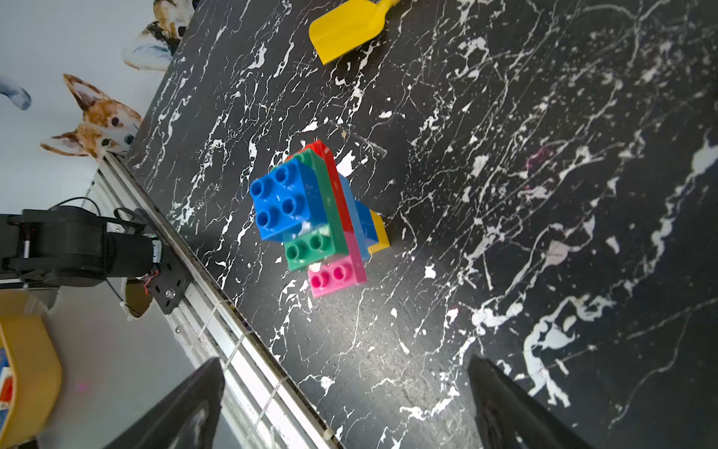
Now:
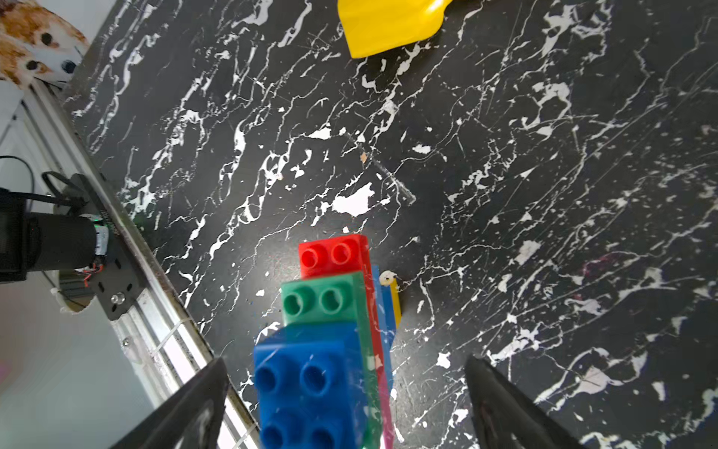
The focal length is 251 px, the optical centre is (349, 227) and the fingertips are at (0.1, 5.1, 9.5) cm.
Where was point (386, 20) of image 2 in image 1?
[344, 34]
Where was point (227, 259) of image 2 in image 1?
[251, 241]
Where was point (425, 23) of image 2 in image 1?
[373, 28]
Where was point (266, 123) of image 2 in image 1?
[270, 131]
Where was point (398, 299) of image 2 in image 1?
[384, 232]
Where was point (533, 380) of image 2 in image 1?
[506, 267]
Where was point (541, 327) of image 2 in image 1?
[503, 221]
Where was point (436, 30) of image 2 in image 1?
[381, 30]
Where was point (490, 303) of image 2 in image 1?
[458, 214]
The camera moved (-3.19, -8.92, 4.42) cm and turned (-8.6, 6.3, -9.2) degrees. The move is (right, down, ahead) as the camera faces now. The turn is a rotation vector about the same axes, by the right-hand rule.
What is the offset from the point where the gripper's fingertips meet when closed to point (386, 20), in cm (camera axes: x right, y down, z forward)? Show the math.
Same point in image 1: (344, 34)
Lens distortion: small, but non-square pixels can throw off triangulation
Depth by eye ≈ 21.4 cm
Right of the camera ≈ 3.2 cm
Down from the camera ≈ -16.5 cm
Offset = (right, down, depth) − fingertips = (3.2, -16.5, 21.4) − (0.1, 5.1, 9.5) = (3.1, -21.6, 11.9) cm
Would closing now pinch that exact spot? no
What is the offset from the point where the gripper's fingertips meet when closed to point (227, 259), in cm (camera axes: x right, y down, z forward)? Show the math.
Same point in image 1: (251, 241)
Lens distortion: small
Without the rotation = (251, 241) rotated by (8.6, -6.3, 9.2) degrees = (219, 184)
Disparity in y = 184 − 259 = -75 px
Pixels from centre = 184 − 227 = -43 px
Depth = (focal length × move down − pixels from centre × move ahead) / disparity = (251 × (-8.92) − (-43) × 4.42) / (-75) = (-2238.92 − (-190.06)) / (-75) = -2048.86 / (-75) = 27.3 cm
Right of the camera ≈ -13.2 cm
Down from the camera ≈ 3.2 cm
Offset = (right, down, depth) − fingertips = (-13.2, 3.2, 27.3) − (0.1, 5.1, 9.5) = (-13.3, -1.9, 17.8) cm
Would closing now pinch that exact spot? no
